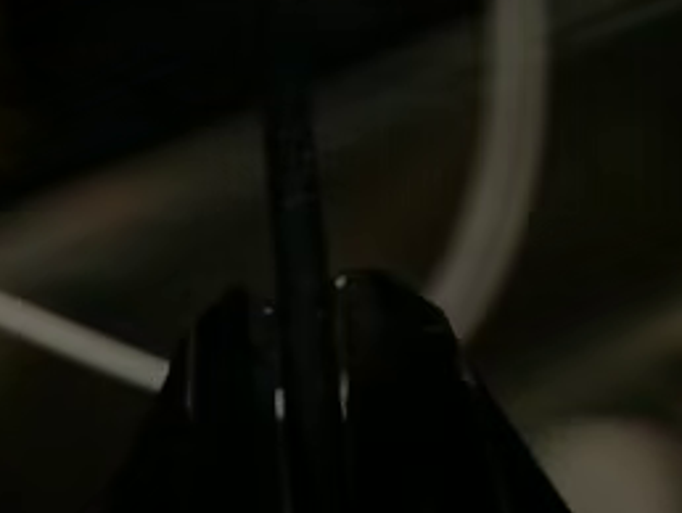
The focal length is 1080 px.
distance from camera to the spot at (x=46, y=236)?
It's about 38.1 cm away.
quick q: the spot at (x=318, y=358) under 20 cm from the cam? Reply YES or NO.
YES
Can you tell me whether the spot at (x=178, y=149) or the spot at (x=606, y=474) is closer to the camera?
The spot at (x=178, y=149) is closer.
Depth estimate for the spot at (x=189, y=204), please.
The depth is 40.2 cm.
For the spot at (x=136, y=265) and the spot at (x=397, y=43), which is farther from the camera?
The spot at (x=397, y=43).
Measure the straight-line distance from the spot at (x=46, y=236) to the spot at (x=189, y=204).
It's about 5.5 cm.
